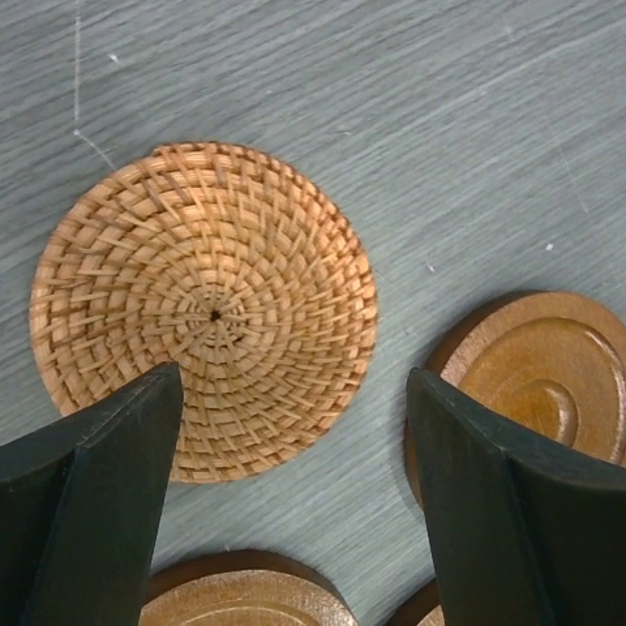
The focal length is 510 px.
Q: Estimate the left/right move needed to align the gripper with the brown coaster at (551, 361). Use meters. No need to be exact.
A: Approximately 0.10 meters to the right.
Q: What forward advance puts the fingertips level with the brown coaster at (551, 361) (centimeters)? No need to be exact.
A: The brown coaster at (551, 361) is 3 centimeters ahead.
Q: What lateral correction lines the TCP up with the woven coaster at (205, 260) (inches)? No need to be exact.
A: That's 1 inch to the left.
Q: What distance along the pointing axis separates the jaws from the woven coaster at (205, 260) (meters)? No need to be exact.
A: 0.03 meters ahead.
